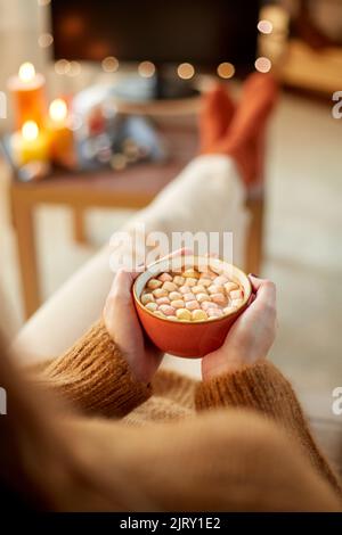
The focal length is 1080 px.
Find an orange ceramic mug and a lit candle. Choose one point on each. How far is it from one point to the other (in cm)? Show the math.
Orange ceramic mug: pixel (188, 330), depth ≈ 105.2 cm
Lit candle: pixel (60, 134), depth ≈ 196.2 cm
Gap across the image ≈ 37.1 cm
Depth gap = 196.2 - 105.2 = 91.0 cm
Total distance = √(gap across the image² + depth gap²) = √(37.1² + 91.0²) = 98.3 cm
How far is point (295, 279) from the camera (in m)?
2.203
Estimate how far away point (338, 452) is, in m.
1.351
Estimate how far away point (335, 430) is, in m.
1.384
